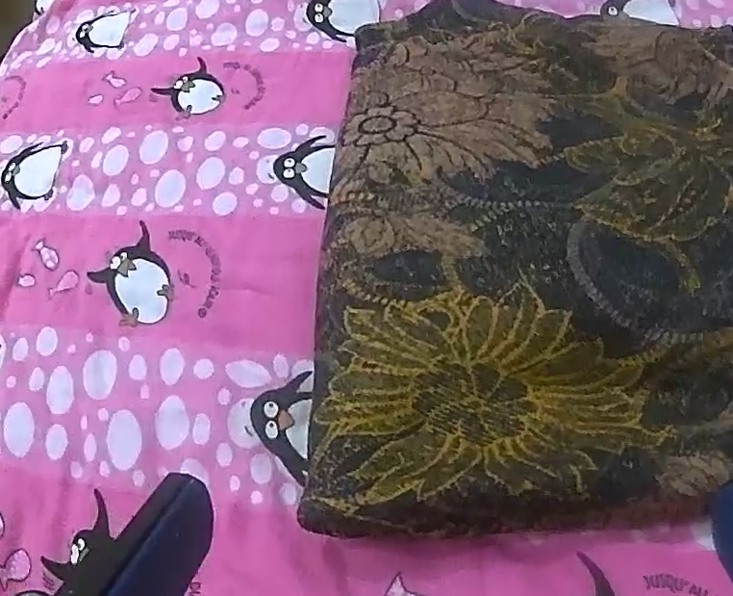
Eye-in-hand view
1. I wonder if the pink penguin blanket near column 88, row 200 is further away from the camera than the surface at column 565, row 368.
Yes.
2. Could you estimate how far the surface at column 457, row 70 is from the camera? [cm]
Approximately 28.7cm.
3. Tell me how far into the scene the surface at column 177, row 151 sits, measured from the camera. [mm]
Approximately 318mm.
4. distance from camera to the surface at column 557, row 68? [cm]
Approximately 28.5cm.
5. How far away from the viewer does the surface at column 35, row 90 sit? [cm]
Approximately 36.5cm.
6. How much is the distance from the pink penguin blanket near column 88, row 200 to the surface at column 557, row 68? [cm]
Approximately 26.5cm.
